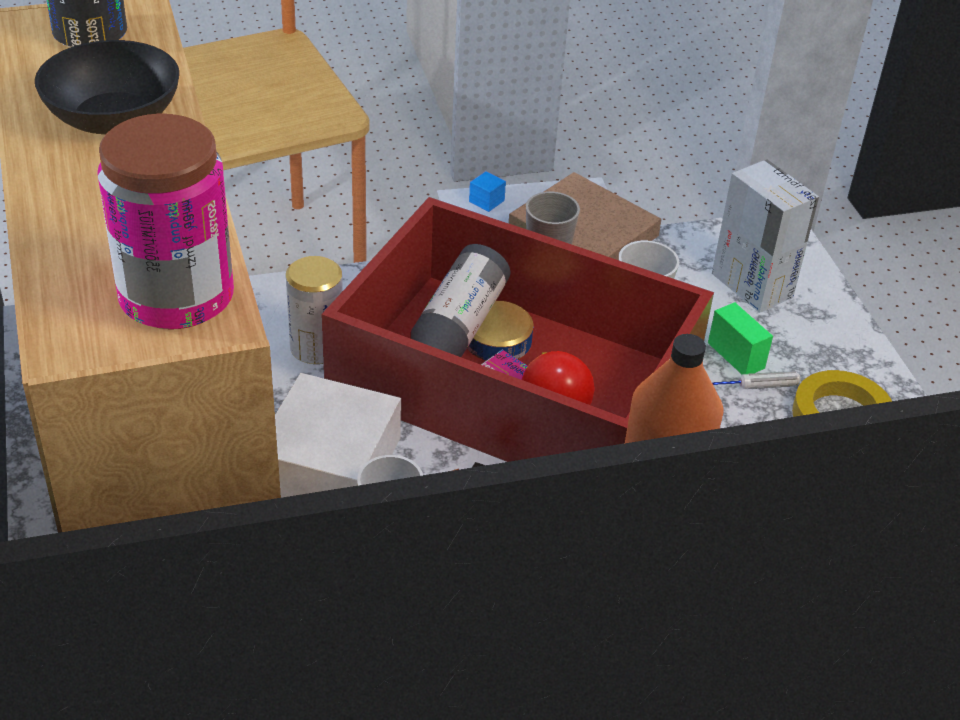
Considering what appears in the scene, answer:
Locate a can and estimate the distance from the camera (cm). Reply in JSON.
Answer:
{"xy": [503, 332], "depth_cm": 172.1}

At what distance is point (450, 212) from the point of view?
176.2 cm

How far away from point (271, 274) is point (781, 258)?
0.653 m

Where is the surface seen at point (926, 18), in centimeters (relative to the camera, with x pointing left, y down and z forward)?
(-95.3, -72.9, 302.2)

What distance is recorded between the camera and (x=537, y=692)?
4.065 ft

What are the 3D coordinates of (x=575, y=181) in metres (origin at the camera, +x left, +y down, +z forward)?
(-0.133, -0.249, 1.972)

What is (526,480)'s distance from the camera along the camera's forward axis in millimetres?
1044

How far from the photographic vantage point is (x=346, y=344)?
5.305 feet

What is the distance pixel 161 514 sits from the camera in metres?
1.078

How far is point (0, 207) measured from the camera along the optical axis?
10.693ft

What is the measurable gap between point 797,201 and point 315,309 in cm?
60.2

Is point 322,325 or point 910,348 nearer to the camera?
point 322,325

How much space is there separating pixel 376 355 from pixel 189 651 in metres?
0.583

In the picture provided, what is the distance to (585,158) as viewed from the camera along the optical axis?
11.536 feet

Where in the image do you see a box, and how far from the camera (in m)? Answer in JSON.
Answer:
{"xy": [332, 433], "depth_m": 1.542}

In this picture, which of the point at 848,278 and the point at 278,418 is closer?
the point at 278,418

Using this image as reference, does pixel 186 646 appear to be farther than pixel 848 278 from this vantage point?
No

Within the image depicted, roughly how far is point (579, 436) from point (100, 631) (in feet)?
2.101

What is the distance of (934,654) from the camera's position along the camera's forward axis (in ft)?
4.503
